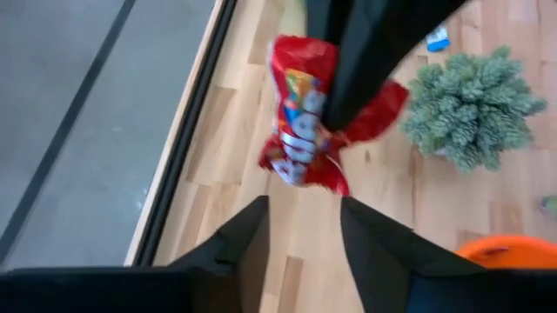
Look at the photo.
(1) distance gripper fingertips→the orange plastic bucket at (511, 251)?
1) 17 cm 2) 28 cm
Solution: 2
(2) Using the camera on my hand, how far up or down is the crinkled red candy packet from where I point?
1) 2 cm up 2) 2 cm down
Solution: 1
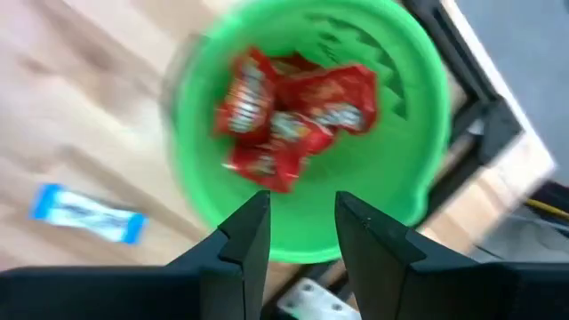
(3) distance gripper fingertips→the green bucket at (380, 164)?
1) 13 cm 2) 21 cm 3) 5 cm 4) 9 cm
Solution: 1
